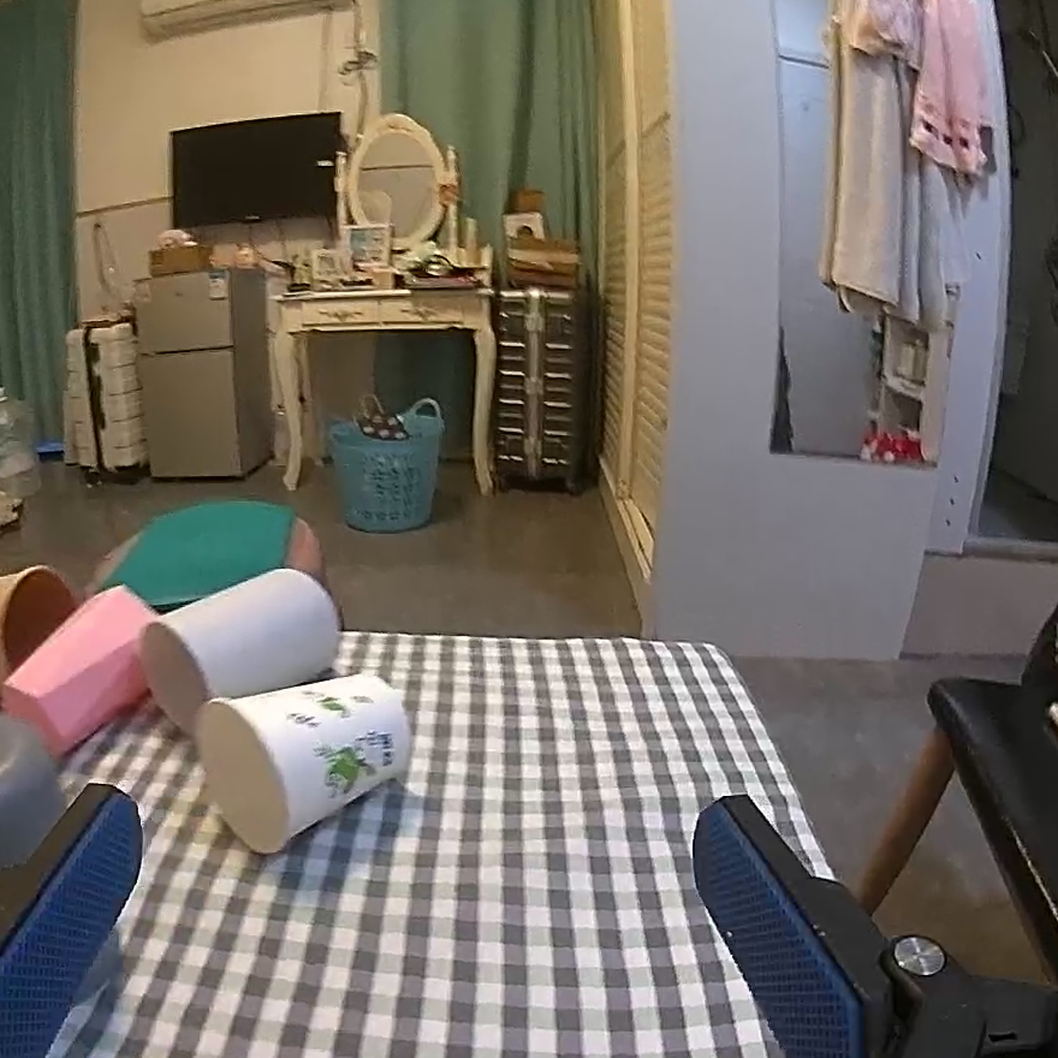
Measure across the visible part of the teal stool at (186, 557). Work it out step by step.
Actual size ≈ 24.8 cm
Endpoints: (98, 573), (314, 534)
Apparent size = √((314 - 98)² + (573 - 534)²) = 219 px
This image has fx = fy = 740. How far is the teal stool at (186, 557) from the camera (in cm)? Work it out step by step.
Depth = focal length × actual size / apparent size = 740 × 24.8 / 219 = 83.8 cm
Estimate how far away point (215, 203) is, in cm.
261.9
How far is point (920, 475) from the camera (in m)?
1.25
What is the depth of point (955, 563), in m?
1.32
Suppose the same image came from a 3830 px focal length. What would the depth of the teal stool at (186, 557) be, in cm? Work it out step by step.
Depth = focal length × actual size / apparent size = 3830 × 24.8 / 219 = 433.7 cm
